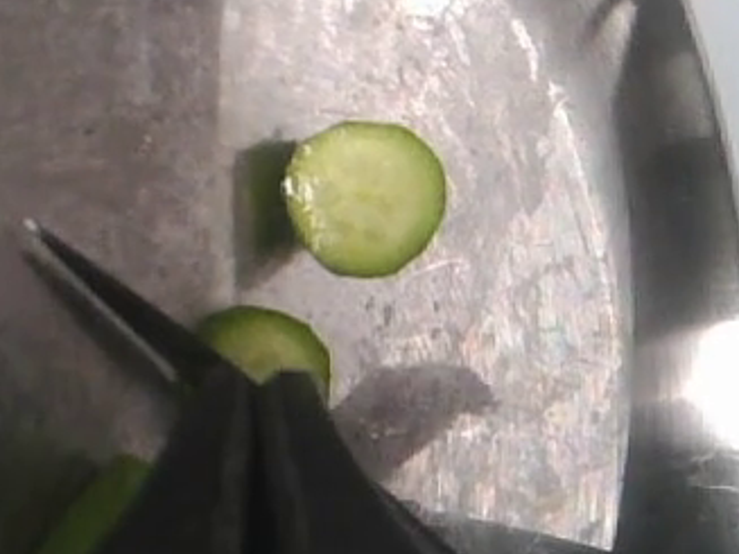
Need depth of the point at (x=50, y=326) from the camera. Use centimeters. 14.1cm
Does the point at (x=324, y=19) appear closer to the camera than the point at (x=572, y=37) in this picture? yes
Tell me the distance from the camera to the point at (x=588, y=179). Use centimeters. 22.9cm
the depth at the point at (x=638, y=308), in centimeters? 23.8cm
distance camera the point at (x=401, y=405)
Use centimeters. 19.4cm
Give the depth of the point at (x=333, y=374) relative to the camera. Use centimeters. 18.0cm
Distance between the point at (x=333, y=374) and the point at (x=588, y=179) please
Use centimeters. 7.8cm
